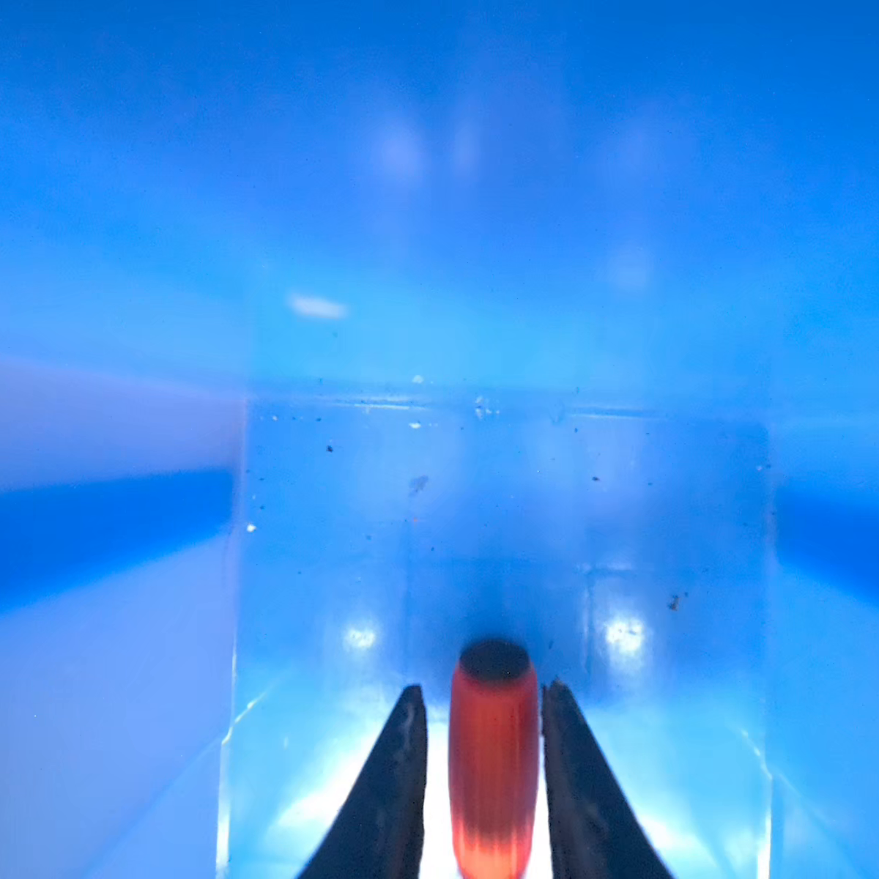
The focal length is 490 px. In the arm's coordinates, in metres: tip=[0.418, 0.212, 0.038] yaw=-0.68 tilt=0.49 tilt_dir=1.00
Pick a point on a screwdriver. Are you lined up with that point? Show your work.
Screwdriver: pixel (493, 760)
Going straight down, the gripper lands at: (483, 696)
Gap right in the picture: about 0.002 m
Gap up in the picture: about -0.010 m
Picture right, in the arm's axes = (cos(yaw), sin(yaw)) = (cos(-0.68), sin(-0.68)) = (0.778, -0.629)
Picture up, in the arm's axes = (-sin(yaw), cos(yaw)) = (0.629, 0.778)
Move = gap right * picture right + gap up * picture up = 0.002 * (0.778, -0.629) + (-0.010) * (0.629, 0.778) = (-0.005, -0.009) m
New position = tip + move = (0.418, 0.212) + (-0.005, -0.009) = (0.413, 0.203) m
Length of the move = sqrt((-0.005)^2 + (-0.009)^2) = 0.010 m
Lined up (within 0.02 m)? 0.010 < 0.02, so yes
